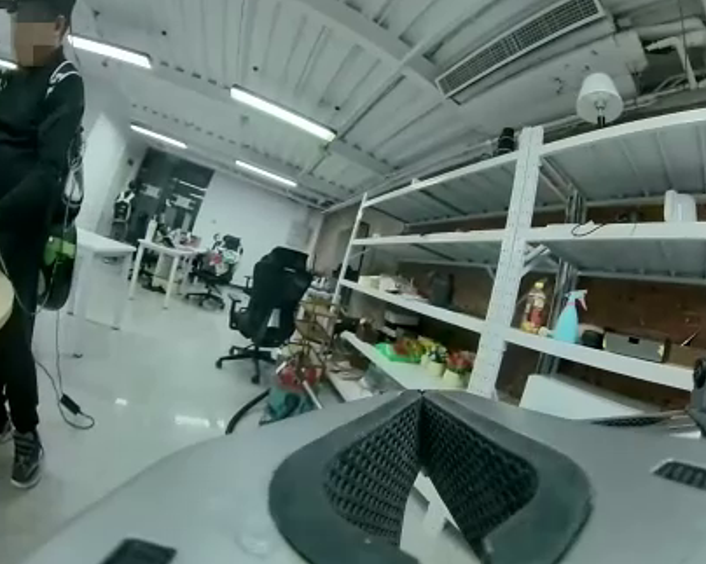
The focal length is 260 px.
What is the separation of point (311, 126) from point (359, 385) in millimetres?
2598

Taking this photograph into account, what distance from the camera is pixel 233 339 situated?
306.3cm

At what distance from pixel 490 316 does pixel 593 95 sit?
109.3cm

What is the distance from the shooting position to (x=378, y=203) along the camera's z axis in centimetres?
249.5

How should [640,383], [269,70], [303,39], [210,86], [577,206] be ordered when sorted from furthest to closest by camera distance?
[210,86] → [269,70] → [303,39] → [577,206] → [640,383]

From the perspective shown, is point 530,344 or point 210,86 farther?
point 210,86

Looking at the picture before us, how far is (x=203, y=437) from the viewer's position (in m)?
1.34

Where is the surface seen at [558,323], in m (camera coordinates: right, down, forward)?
(0.708, 0.164, 0.748)

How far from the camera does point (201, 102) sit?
3398 millimetres

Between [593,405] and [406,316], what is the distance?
1.75 metres

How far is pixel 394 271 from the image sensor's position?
3050 millimetres

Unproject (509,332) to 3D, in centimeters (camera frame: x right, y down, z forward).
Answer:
(58.6, 20.6, 88.8)

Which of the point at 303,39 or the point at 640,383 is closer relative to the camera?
the point at 640,383

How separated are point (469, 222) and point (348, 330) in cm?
147.5

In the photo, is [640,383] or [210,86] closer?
[640,383]

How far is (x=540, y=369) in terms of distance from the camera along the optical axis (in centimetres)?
120.3

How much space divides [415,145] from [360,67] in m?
1.30

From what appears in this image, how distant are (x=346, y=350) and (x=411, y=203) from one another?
1501 mm

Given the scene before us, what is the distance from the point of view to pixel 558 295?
1.19 metres

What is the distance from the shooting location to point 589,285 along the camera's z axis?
107.8 centimetres

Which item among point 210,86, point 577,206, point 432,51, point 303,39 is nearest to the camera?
point 577,206

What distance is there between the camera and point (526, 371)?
134.9cm

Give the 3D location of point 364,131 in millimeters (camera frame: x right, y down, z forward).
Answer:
(79, -1928, 3127)
